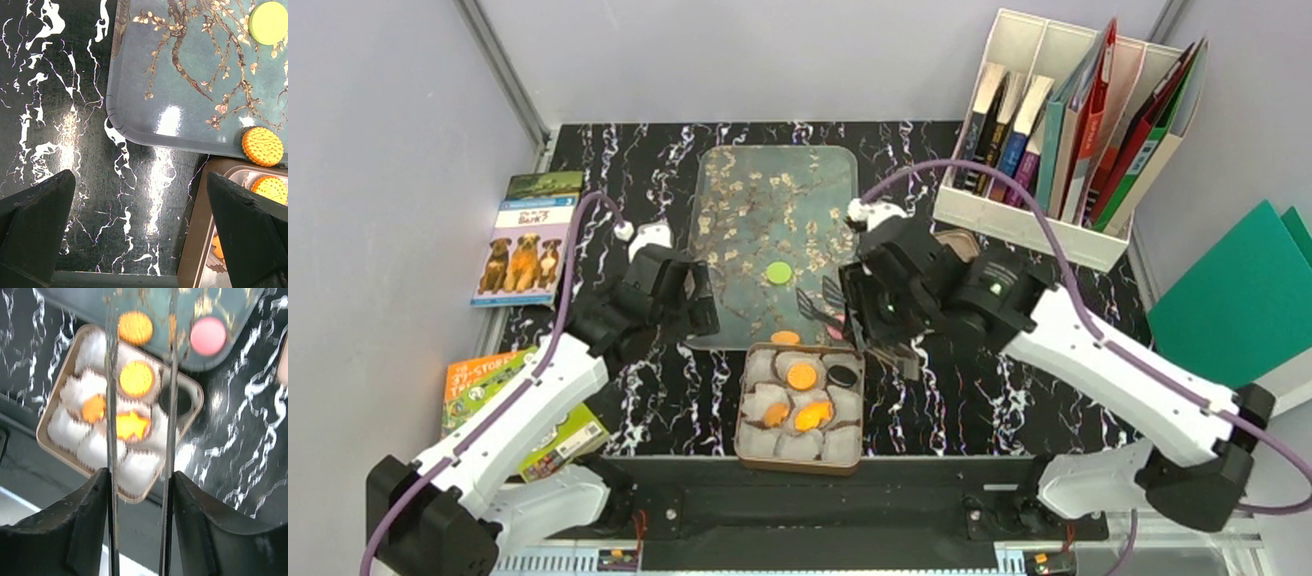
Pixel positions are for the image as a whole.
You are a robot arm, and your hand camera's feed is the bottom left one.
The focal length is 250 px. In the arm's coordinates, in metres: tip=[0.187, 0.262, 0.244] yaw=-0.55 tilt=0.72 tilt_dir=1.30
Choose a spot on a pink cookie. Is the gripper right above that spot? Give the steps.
Pink cookie: pixel (208, 335)
Where the gripper would land: (178, 430)
Offset right in the image ≈ 0.038 m
Offset up in the image ≈ 0.125 m
Image right, in the arm's axes = (cos(yaw), sin(yaw)) = (cos(-0.55), sin(-0.55)) = (0.853, -0.523)
Image up, in the arm's axes = (-sin(yaw), cos(yaw)) = (0.523, 0.853)
Move = offset right * image right + offset up * image up = 0.038 * (0.853, -0.523) + 0.125 * (0.523, 0.853) = (0.098, 0.087) m
New position = tip + move = (0.187, 0.262) + (0.098, 0.087) = (0.285, 0.349) m
Length of the move = sqrt(0.098^2 + 0.087^2) = 0.131 m
Lined up (within 0.02 m)? 0.131 >= 0.02, so no
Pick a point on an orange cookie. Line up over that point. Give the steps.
Orange cookie: pixel (135, 327)
Where the gripper would land: (178, 430)
Offset right in the image ≈ -0.056 m
Offset up in the image ≈ 0.138 m
Image right, in the arm's axes = (cos(yaw), sin(yaw)) = (cos(-0.55), sin(-0.55)) = (0.853, -0.523)
Image up, in the arm's axes = (-sin(yaw), cos(yaw)) = (0.523, 0.853)
Move = offset right * image right + offset up * image up = -0.056 * (0.853, -0.523) + 0.138 * (0.523, 0.853) = (0.024, 0.147) m
New position = tip + move = (0.187, 0.262) + (0.024, 0.147) = (0.211, 0.409) m
Length of the move = sqrt(0.024^2 + 0.147^2) = 0.149 m
Lined up already (within 0.02 m)? 0.149 >= 0.02, so no
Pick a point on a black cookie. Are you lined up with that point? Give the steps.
Black cookie: pixel (183, 402)
Where the gripper would land: (178, 430)
Offset right in the image ≈ 0.008 m
Offset up in the image ≈ 0.039 m
Image right, in the arm's axes = (cos(yaw), sin(yaw)) = (cos(-0.55), sin(-0.55)) = (0.853, -0.523)
Image up, in the arm's axes = (-sin(yaw), cos(yaw)) = (0.523, 0.853)
Move = offset right * image right + offset up * image up = 0.008 * (0.853, -0.523) + 0.039 * (0.523, 0.853) = (0.027, 0.029) m
New position = tip + move = (0.187, 0.262) + (0.027, 0.029) = (0.214, 0.291) m
Length of the move = sqrt(0.027^2 + 0.029^2) = 0.040 m
Lined up (within 0.02 m)? 0.040 >= 0.02, so no
